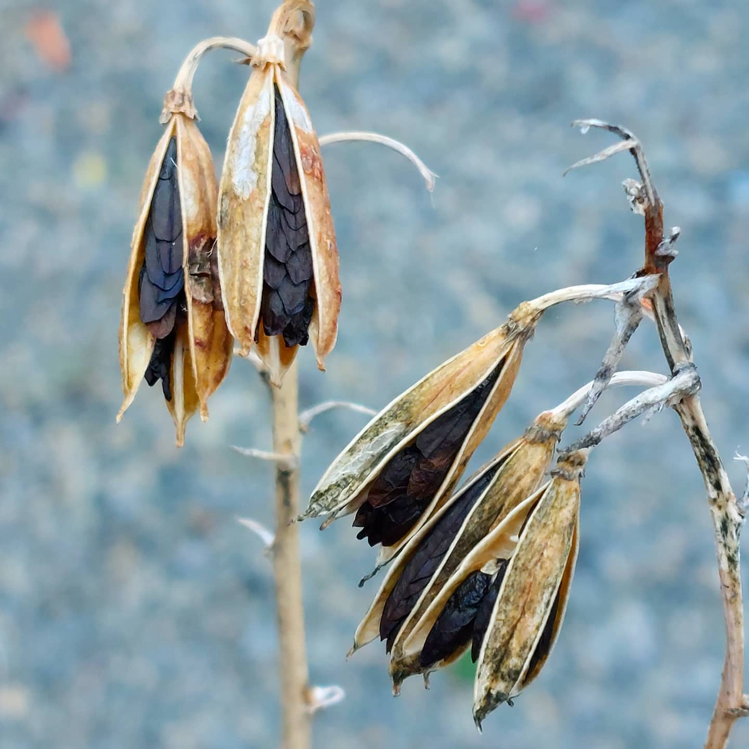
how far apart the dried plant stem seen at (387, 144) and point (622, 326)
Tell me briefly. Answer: ~1.7 inches
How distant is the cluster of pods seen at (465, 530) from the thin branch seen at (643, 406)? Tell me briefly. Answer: It's about 0.9 inches.
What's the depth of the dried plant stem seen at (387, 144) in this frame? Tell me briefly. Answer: It's about 6.3 inches away.
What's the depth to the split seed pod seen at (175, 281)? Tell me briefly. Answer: That's 5.6 inches.
